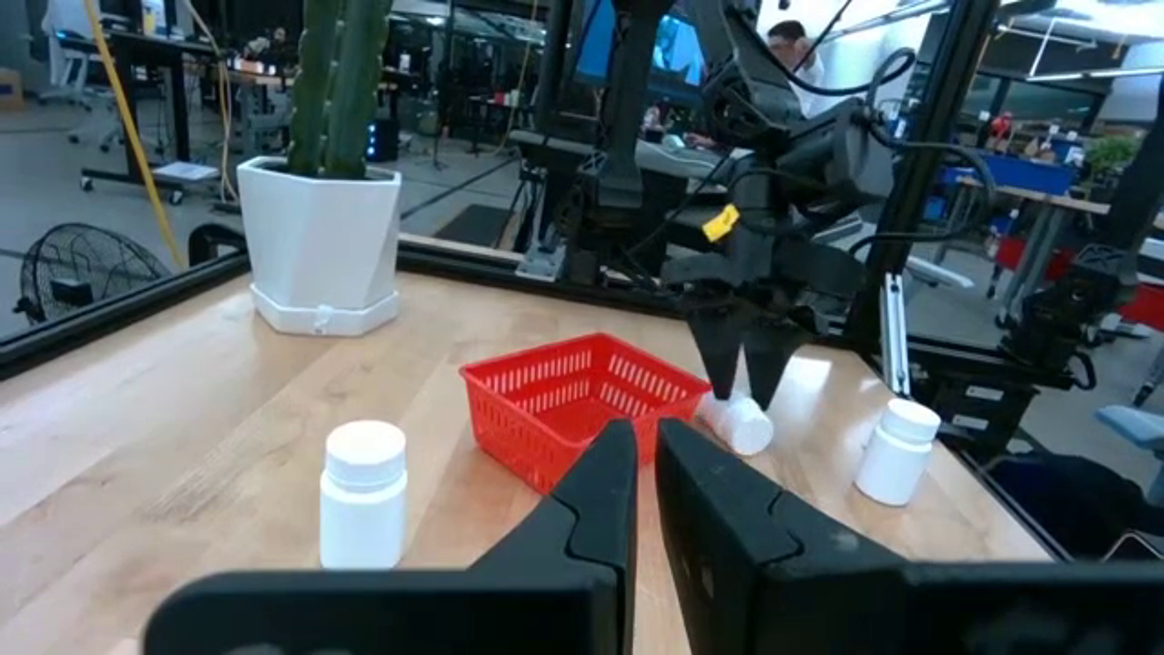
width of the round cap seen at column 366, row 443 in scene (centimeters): 3.4
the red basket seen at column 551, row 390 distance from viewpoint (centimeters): 46.8
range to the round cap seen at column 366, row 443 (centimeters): 27.8
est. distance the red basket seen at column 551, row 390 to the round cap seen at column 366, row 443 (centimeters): 20.5
